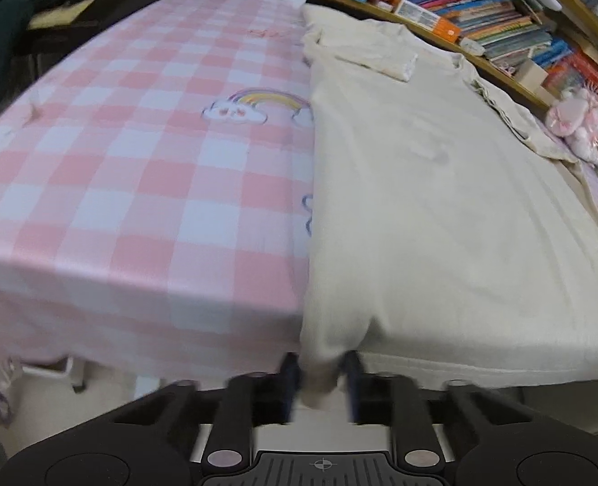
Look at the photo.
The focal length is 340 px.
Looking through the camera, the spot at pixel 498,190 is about 26.6 cm away.
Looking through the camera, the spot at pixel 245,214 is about 15.9 cm away.
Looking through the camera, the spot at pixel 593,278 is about 24.3 cm away.
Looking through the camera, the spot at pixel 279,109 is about 23.1 cm away.
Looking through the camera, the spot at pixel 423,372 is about 15.0 cm away.
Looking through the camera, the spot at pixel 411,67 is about 40.4 cm away.
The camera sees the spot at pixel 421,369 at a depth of 14.9 cm.
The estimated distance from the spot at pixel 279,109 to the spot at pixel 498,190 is 20.3 cm.
